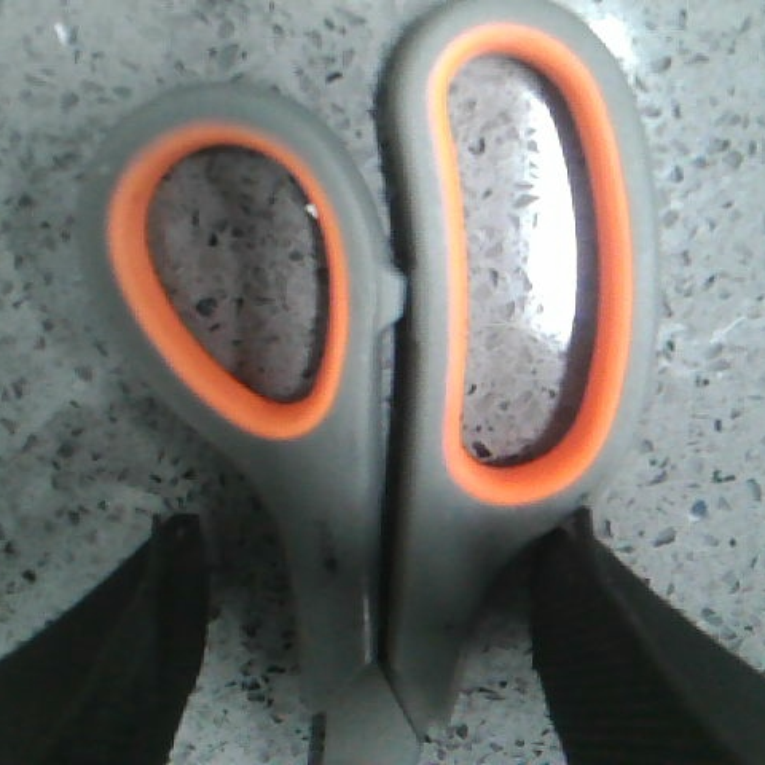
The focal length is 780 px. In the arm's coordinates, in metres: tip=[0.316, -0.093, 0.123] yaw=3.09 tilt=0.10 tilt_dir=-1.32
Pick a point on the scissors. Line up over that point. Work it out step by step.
Scissors: at (400, 526)
Going straight down, the gripper lands at: (376, 574)
Gap right in the picture: about 0.003 m
Gap up in the picture: about 0.007 m
Picture right, in the arm's axes = (cos(yaw), sin(yaw)) = (cos(3.09), sin(3.09)) = (-0.999, 0.052)
Picture up, in the arm's axes = (-sin(yaw), cos(yaw)) = (-0.052, -0.999)
Move = gap right * picture right + gap up * picture up = 0.003 * (-0.999, 0.052) + 0.007 * (-0.052, -0.999) = (-0.003, -0.007) m
Goal = tip + move = (0.316, -0.093) + (-0.003, -0.007) = (0.313, -0.100) m
Distance to move = sqrt((-0.003)^2 + (-0.007)^2) = 0.008 m
Already lined up (within 0.02 m)? 0.008 < 0.02, so yes
